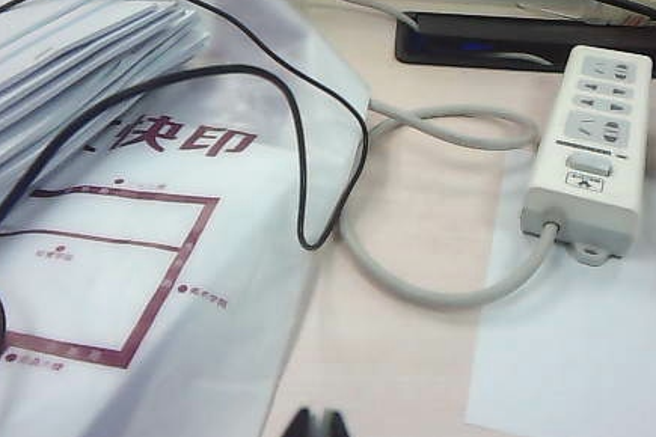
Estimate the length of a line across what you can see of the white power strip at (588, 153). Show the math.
Real size ≈ 5.4 cm
Opposite edges: (541, 143), (644, 166)
Size in pixels = √((644 - 541)² + (166 - 143)²) = 106 px
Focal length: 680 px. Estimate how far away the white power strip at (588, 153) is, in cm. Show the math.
Distance = focal length · real size / size in pixels = 680 · 5.4 / 106 = 34.6 cm
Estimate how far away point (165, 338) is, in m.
0.26
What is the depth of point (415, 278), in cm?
33.3
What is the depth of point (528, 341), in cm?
30.2
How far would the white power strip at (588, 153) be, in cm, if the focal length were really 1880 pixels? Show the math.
Distance = focal length · real size / size in pixels = 1880 · 5.4 / 106 = 95.8 cm
